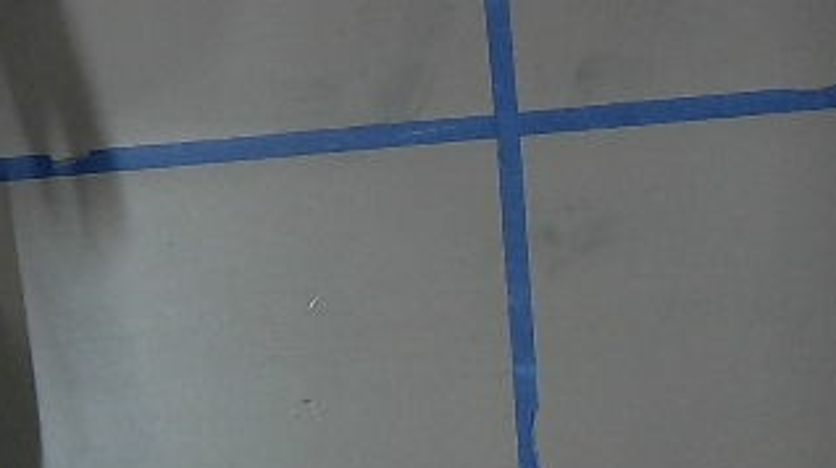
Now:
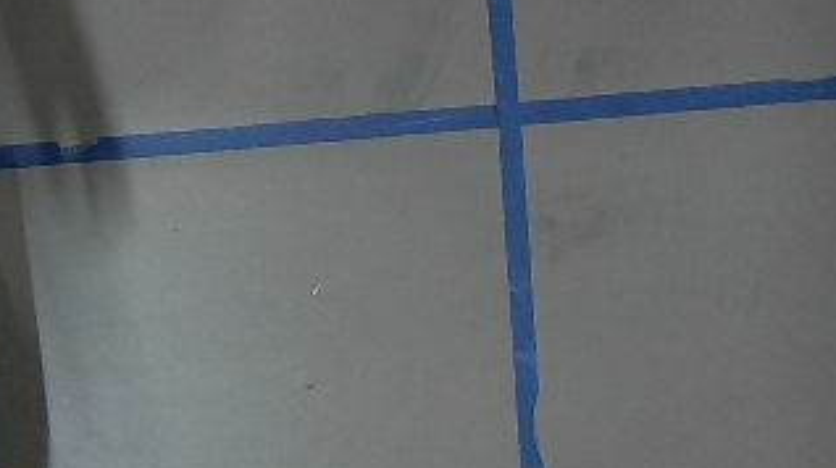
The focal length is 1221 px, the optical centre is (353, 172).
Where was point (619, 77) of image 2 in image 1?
[619, 87]
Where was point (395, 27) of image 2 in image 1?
[392, 37]
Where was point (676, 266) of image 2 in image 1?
[678, 278]
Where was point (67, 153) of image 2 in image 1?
[58, 166]
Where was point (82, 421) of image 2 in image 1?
[76, 438]
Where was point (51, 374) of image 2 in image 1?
[44, 390]
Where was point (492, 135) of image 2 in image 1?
[491, 146]
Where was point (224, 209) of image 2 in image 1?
[219, 222]
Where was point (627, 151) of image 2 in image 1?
[627, 161]
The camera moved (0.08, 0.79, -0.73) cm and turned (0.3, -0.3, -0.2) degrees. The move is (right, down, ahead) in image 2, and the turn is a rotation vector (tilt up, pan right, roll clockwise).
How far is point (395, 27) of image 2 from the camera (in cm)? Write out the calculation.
In image 1: (392, 37)
Lens distortion: small
Without the rotation = (392, 37) rotated by (-0.3, 0.3, 0.2) degrees = (399, 44)
Parallax in y = 44 - 27 = 17 px
Pixels from centre = 44 - 172 = -128 px
Depth = (focal length * move down - pixels from centre * move ahead) / parallax = (1221 * 0.79 - (-128) * (-0.73)) / 17 = (964.59 - 93.44) / 17 = 871.15 / 17 = 51.2 cm
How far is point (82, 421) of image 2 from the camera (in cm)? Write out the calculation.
In image 1: (76, 438)
Lens distortion: small
Without the rotation = (76, 438) rotated by (-0.3, 0.3, 0.2) degrees = (81, 443)
Parallax in y = 443 - 421 = 22 px
Pixels from centre = 443 - 172 = 271 px
Depth = (focal length * move down - pixels from centre * move ahead) / parallax = (1221 * 0.79 - 271 * (-0.73)) / 22 = (964.59 - (-197.83)) / 22 = 1162.42 / 22 = 52.8 cm
